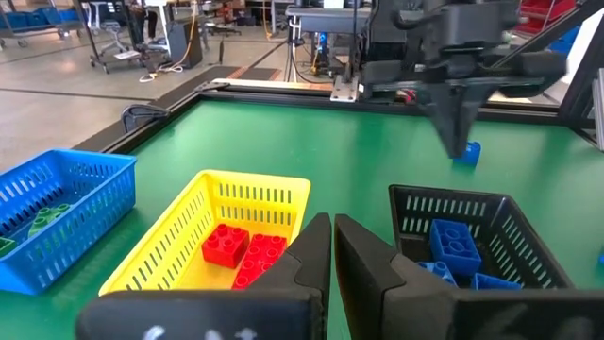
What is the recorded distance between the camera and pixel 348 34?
0.974 m

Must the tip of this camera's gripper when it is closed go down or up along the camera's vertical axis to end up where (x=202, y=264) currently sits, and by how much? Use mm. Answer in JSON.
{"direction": "down", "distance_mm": 65}

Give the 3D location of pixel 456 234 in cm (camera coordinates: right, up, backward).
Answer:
(14.1, -5.7, -28.3)

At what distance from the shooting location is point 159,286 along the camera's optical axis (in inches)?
9.61

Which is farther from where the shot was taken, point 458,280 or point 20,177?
point 20,177

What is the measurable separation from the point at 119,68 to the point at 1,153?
2.184 m

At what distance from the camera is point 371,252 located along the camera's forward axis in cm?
7.3

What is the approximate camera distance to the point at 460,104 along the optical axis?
309 mm

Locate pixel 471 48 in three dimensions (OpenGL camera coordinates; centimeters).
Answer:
(15.7, 11.8, -28.5)

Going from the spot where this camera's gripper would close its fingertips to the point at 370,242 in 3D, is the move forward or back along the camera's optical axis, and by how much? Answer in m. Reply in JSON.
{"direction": "back", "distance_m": 0.030}

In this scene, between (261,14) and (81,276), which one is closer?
(81,276)

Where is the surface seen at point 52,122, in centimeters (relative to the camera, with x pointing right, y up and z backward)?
(-213.3, 43.3, -255.3)

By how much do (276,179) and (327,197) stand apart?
0.096m

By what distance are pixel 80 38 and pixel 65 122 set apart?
342.7 cm

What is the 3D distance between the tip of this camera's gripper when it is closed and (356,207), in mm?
256

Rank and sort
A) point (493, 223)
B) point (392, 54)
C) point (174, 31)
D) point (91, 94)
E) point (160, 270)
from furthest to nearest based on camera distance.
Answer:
point (174, 31) > point (91, 94) > point (392, 54) > point (493, 223) > point (160, 270)

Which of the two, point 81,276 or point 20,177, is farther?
point 20,177

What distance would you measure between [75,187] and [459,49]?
0.454 m

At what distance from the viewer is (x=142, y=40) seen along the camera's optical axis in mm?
3857

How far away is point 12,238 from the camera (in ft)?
0.991

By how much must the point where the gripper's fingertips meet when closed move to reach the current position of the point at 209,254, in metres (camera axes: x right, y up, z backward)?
(-0.097, -0.055, -0.168)

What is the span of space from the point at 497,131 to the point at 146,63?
4.039m

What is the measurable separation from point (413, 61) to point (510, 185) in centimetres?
21.6

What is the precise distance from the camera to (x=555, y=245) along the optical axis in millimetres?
312

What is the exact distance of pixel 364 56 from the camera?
21.48 inches

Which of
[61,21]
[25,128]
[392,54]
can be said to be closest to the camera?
[392,54]

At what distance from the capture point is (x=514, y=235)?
263 millimetres
